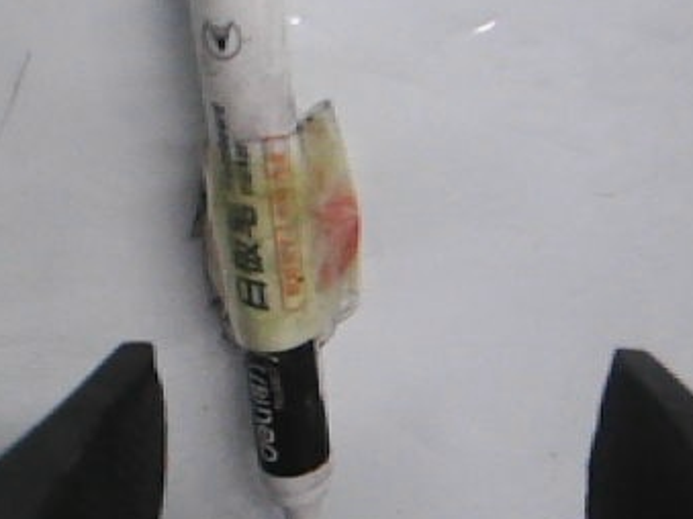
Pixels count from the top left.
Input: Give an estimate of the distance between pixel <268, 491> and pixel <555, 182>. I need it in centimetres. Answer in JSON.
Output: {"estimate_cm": 8.5}
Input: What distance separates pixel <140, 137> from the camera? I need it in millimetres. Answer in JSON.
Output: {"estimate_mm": 191}
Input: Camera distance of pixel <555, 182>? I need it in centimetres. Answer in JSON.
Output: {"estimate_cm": 21.3}
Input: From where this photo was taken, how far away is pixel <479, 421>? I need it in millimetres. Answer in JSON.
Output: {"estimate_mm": 234}
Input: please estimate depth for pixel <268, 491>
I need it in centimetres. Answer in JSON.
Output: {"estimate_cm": 20.7}
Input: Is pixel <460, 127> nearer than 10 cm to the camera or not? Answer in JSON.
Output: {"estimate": false}
